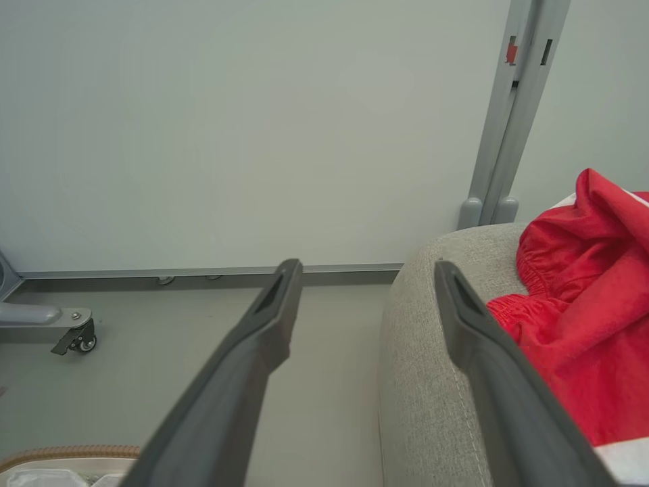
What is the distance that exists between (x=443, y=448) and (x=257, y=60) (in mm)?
517

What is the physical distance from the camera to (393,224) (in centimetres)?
64.9

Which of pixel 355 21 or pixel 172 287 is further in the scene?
pixel 172 287

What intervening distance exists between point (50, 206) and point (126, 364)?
32.4cm

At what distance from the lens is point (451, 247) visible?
0.337m

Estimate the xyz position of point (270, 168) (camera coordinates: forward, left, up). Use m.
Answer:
(0.585, 0.093, 0.131)

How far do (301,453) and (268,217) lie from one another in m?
0.400

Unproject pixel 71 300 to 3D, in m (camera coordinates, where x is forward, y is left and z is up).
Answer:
(0.779, 0.563, -0.128)

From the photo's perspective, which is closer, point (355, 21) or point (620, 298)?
point (620, 298)

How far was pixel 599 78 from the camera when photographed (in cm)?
46.7

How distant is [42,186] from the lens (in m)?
0.618

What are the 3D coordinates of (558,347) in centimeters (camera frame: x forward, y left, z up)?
(15.6, -11.9, -5.3)

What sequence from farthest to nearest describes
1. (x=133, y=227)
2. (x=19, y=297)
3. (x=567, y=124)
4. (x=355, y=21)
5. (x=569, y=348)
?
(x=19, y=297) > (x=133, y=227) > (x=567, y=124) > (x=355, y=21) > (x=569, y=348)

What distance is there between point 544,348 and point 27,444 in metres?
0.734

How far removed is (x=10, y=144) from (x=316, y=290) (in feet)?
1.979

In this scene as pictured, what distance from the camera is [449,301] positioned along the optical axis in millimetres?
89

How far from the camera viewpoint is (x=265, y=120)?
53.6 centimetres

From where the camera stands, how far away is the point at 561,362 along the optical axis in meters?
0.155

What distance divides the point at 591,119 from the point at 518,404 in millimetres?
653

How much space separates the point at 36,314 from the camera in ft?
2.080

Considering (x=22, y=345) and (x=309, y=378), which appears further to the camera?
(x=22, y=345)

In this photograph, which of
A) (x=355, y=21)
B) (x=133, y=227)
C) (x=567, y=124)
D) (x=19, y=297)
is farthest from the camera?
(x=19, y=297)

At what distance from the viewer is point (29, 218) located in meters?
0.659
